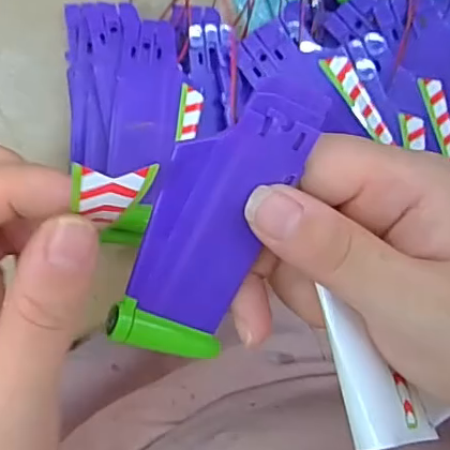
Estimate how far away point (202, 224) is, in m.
0.171
